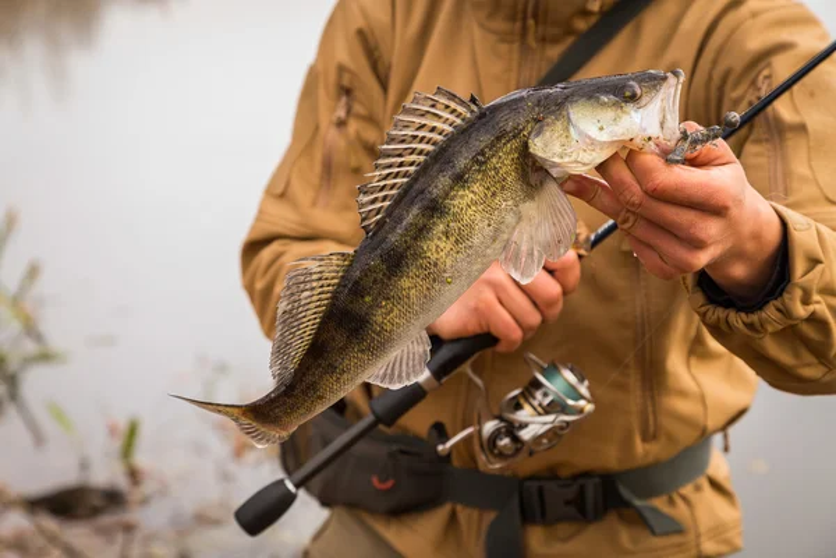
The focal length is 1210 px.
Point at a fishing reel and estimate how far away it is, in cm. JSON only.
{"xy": [527, 415], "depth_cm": 96.2}
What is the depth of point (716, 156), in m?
0.765
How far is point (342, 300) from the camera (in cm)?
74.3
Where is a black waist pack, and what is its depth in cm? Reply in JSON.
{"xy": [368, 468], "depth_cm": 110.1}
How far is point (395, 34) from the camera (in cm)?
107.3
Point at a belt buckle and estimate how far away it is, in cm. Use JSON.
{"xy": [563, 500], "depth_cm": 104.0}
